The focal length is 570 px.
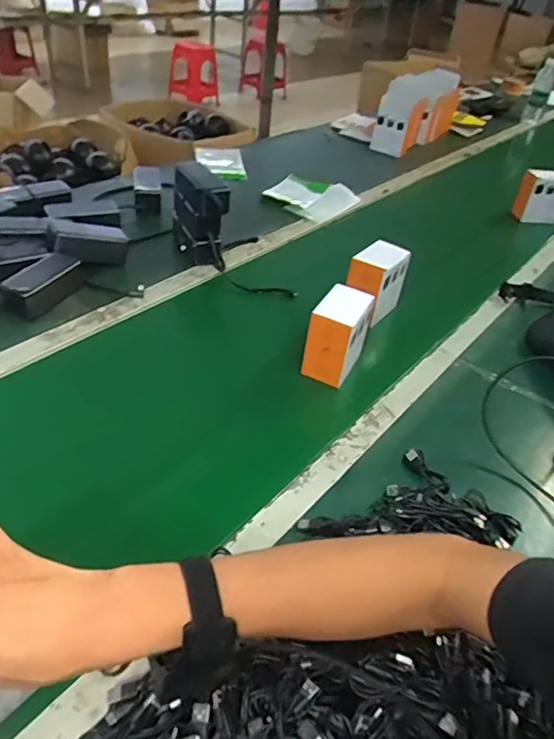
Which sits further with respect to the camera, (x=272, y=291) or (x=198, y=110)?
(x=198, y=110)

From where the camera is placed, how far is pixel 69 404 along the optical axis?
1.054 meters

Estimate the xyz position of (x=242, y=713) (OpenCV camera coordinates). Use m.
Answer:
(-0.025, 0.254, 0.423)

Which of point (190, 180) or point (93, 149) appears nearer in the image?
point (190, 180)

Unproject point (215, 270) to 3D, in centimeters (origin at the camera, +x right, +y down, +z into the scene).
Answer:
(-11.0, -17.6, 102.2)

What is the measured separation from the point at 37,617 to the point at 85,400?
2.399 feet

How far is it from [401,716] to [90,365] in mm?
793

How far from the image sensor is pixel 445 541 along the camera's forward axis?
0.434m

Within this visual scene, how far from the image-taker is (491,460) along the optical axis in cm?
74.1

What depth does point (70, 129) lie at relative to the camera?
224.8 centimetres

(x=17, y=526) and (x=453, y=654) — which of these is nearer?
(x=453, y=654)

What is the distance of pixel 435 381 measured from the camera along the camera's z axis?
33.95 inches

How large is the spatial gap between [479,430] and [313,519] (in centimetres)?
29.0

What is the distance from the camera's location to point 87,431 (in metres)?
1.072

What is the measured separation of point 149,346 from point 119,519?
354 millimetres

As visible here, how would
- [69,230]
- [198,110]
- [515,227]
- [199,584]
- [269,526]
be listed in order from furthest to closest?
1. [198,110]
2. [515,227]
3. [69,230]
4. [269,526]
5. [199,584]

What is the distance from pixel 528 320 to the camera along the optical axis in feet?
3.251

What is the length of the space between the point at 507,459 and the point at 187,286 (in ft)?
1.874

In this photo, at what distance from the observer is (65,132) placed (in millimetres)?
2260

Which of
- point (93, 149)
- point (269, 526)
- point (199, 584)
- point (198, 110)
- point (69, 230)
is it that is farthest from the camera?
point (198, 110)

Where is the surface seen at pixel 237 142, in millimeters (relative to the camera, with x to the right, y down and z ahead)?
(-164, -945, 2384)

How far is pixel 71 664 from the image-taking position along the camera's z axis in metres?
0.359

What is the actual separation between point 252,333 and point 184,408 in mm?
185
